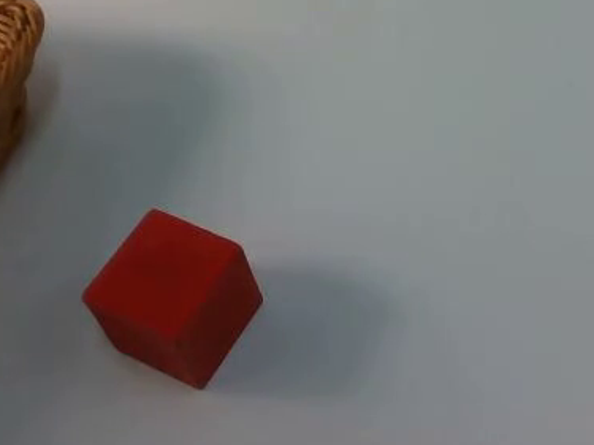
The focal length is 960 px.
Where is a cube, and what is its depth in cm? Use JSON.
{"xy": [175, 293], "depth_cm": 39.4}
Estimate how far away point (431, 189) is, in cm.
47.3
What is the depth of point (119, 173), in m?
0.505
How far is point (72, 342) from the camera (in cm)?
44.4
